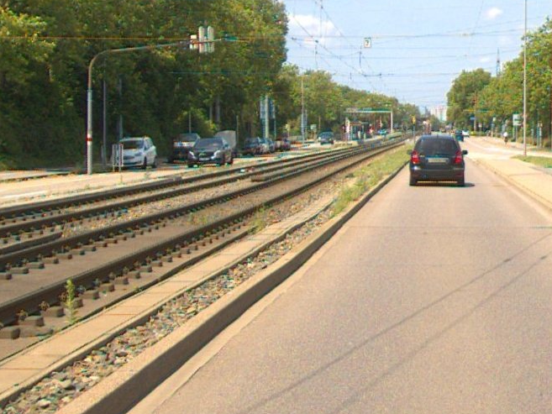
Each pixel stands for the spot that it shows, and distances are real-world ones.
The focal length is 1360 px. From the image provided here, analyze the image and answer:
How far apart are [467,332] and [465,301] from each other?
2.07 metres

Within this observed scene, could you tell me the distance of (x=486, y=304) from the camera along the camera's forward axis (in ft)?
42.1

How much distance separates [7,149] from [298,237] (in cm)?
5158

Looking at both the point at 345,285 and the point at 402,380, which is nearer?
the point at 402,380

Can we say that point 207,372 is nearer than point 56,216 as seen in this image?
Yes

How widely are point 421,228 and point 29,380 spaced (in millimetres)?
15685

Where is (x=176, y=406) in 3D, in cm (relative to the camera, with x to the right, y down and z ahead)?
(-56, 109, 802)

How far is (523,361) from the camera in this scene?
31.3ft

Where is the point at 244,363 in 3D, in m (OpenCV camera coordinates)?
(-0.21, 1.03, 9.56)

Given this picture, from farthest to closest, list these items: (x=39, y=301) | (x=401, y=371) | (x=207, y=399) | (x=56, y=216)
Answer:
(x=56, y=216)
(x=39, y=301)
(x=401, y=371)
(x=207, y=399)

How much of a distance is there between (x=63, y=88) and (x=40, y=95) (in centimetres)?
557

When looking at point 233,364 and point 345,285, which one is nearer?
point 233,364

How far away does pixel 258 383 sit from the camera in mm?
8841

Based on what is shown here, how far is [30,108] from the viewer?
243ft

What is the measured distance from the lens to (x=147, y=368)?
8.44 metres

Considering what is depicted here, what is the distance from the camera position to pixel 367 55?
60673 millimetres

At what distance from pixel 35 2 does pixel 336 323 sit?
189 ft

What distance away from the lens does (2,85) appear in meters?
73.9

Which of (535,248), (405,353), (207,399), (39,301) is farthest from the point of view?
(535,248)

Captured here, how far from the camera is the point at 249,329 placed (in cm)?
1119

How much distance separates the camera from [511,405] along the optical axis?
8.04 meters

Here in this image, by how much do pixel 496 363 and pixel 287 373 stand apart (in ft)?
4.90

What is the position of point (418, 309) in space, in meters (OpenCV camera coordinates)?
(1.31, 0.90, 12.46)
